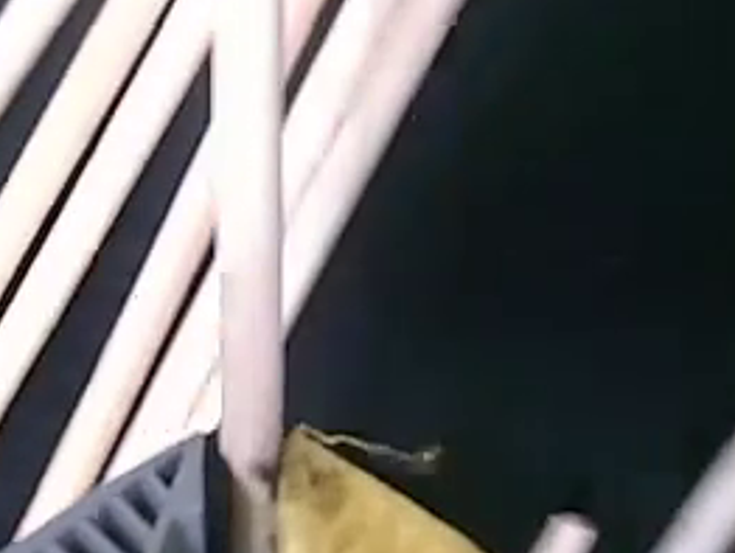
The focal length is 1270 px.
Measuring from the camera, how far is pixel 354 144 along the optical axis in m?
0.147

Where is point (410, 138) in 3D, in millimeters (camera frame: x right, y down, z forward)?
(5, -16, 148)

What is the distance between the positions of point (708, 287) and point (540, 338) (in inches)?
0.82

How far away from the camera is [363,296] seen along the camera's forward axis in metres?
0.154

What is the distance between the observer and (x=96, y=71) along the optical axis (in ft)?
0.469

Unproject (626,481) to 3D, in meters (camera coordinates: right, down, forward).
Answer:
(0.033, 0.026, 0.165)

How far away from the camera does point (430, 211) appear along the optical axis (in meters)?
0.151

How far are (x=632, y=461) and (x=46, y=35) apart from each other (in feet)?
0.291

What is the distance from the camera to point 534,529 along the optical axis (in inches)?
6.55

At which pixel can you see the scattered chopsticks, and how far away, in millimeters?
[29,225], 149 millimeters

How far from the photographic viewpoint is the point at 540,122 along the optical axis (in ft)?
0.485

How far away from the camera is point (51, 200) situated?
0.486ft

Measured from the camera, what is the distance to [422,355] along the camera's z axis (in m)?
0.157
